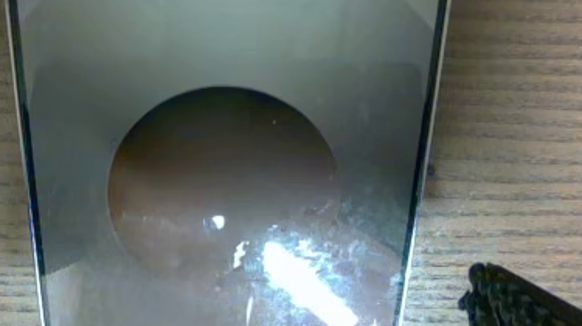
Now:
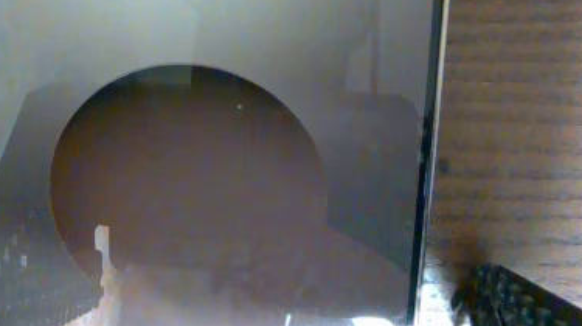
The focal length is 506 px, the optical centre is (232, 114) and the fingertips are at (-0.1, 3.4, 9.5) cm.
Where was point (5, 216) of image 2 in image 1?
[65, 210]
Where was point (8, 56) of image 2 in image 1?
[79, 74]
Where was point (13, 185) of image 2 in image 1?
[74, 183]
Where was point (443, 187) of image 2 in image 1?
[429, 187]
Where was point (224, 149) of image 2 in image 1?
[257, 157]
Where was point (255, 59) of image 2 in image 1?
[289, 85]
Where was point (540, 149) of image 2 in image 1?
[505, 159]
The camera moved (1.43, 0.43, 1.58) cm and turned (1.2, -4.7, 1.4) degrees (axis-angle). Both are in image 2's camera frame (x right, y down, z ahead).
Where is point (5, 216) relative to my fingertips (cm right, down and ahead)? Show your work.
In image 1: (65, 210)
Lens distortion: small
Without the rotation = (65, 210) rotated by (-1.2, 4.7, -1.4) degrees = (112, 222)
Disparity in x = 112 - 5 = 107 px
Pixels from centre = 112 - 232 = -120 px
Depth = (focal length * move right - pixels from centre * move ahead) / disparity = (506 * 1.43 - (-120) * 1.58) / 107 = (723.58 - (-189.6)) / 107 = 913.18 / 107 = 8.5 cm
Right of the camera = (x - centre x) * depth / focal length = (5 - 232) * 8.5 / 506 = -3.8 cm
Down from the camera = (y - centre y) * depth / focal length = (216 - 114) * 8.5 / 506 = 1.7 cm
Offset = (right, down, depth) - fingertips = (-3.8, 1.7, 8.5) - (-0.1, 3.4, 9.5) = (-3.7, -1.7, -1.0) cm
Is that point where the fingertips would close? no
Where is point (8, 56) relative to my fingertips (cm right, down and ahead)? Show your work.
In image 1: (79, 74)
Lens distortion: small
Without the rotation = (79, 74) rotated by (-1.2, 4.7, -1.4) degrees = (123, 89)
Disparity in x = 123 - 8 = 115 px
Pixels from centre = 123 - 232 = -109 px
Depth = (focal length * move right - pixels from centre * move ahead) / disparity = (506 * 1.43 - (-109) * 1.58) / 115 = (723.58 - (-172.22)) / 115 = 895.8 / 115 = 7.8 cm
Right of the camera = (x - centre x) * depth / focal length = (8 - 232) * 7.8 / 506 = -3.5 cm
Down from the camera = (y - centre y) * depth / focal length = (56 - 114) * 7.8 / 506 = -0.9 cm
Offset = (right, down, depth) - fingertips = (-3.5, -0.9, 7.8) - (-0.1, 3.4, 9.5) = (-3.4, -4.3, -1.7) cm
Is that point where the fingertips would close? no
